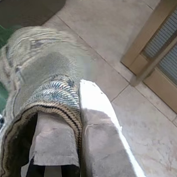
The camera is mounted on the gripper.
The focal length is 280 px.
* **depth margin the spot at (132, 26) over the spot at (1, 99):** 28.5 centimeters.
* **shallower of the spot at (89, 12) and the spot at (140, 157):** The spot at (140, 157).
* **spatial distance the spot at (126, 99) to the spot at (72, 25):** 37.1 centimeters.
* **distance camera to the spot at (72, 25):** 115.3 centimeters.
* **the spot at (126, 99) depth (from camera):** 106.4 centimeters.
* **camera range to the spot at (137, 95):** 108.3 centimeters.
